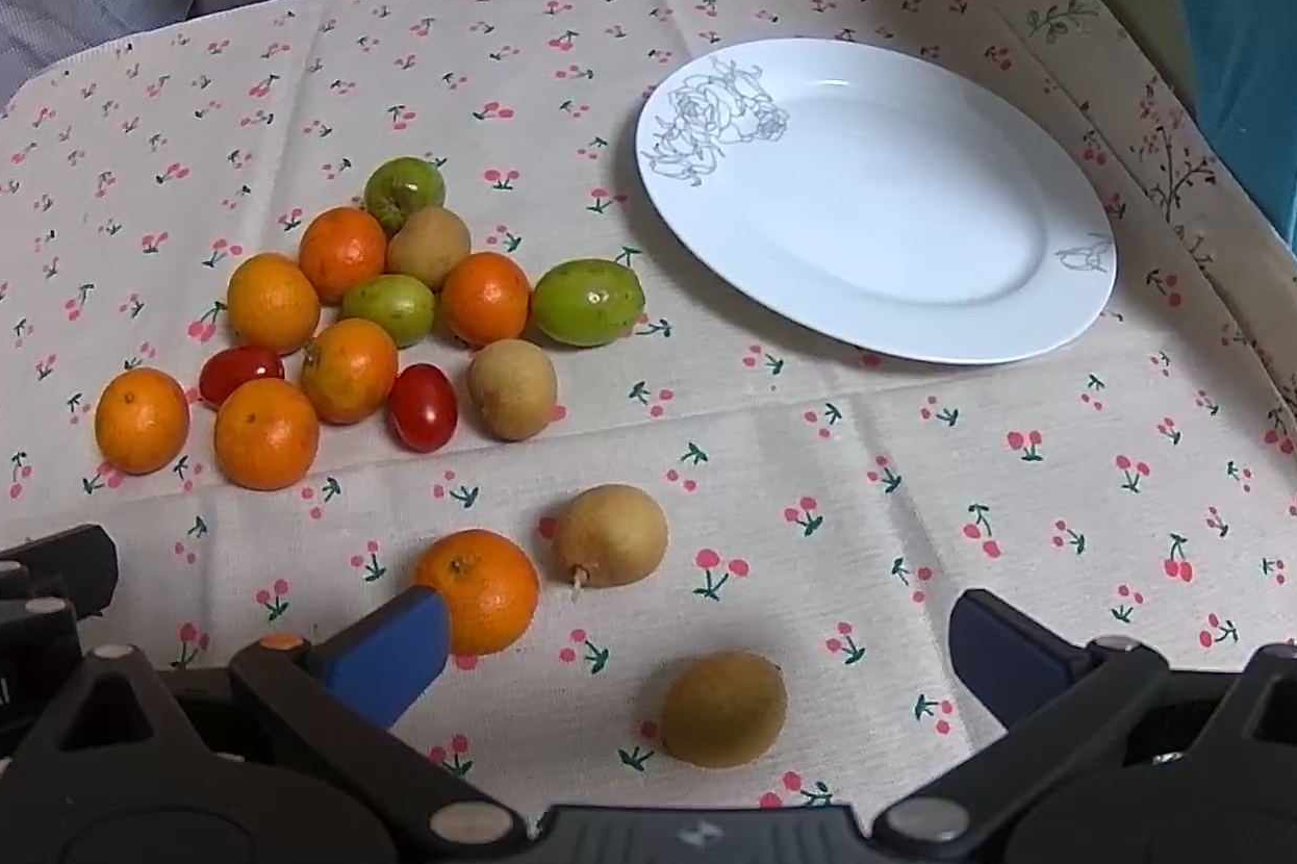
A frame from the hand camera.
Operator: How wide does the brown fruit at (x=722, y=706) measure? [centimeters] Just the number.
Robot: 3.0
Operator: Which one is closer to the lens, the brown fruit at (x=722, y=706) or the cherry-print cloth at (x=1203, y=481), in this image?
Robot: brown fruit
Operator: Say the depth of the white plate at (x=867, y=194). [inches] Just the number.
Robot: 12.1
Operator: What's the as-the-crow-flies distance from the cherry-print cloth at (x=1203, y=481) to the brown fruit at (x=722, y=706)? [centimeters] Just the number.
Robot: 20.4
